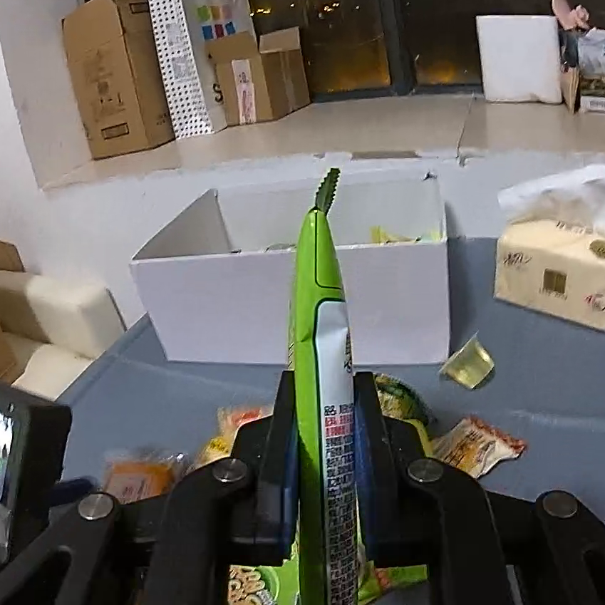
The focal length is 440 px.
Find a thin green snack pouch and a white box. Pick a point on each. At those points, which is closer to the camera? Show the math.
Thin green snack pouch: pixel (321, 338), depth ≈ 9.8 cm
White box: pixel (214, 289), depth ≈ 37.7 cm
Compare the depths: 9.8 < 37.7
Answer: thin green snack pouch
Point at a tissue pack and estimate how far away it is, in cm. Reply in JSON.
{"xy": [554, 266], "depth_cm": 37.2}
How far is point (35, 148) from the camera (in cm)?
84.4
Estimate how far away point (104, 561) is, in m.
0.051
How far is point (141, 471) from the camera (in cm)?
28.6
